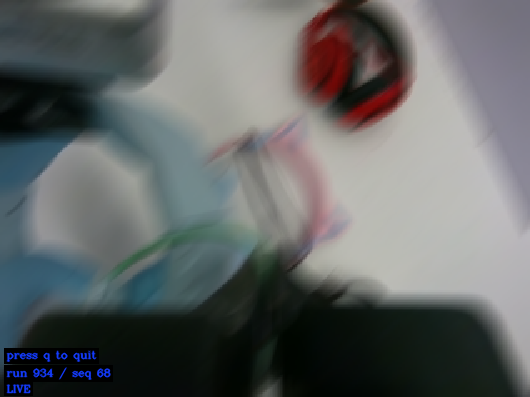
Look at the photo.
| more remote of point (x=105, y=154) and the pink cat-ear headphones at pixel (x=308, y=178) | pink cat-ear headphones at pixel (x=308, y=178) |
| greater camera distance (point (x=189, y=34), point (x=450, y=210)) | point (x=450, y=210) |
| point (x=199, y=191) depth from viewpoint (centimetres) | 14 |
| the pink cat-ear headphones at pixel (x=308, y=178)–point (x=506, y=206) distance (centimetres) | 40 |
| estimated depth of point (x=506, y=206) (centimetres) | 58 |
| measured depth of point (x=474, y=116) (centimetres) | 57 |
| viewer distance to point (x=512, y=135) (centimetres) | 54 |
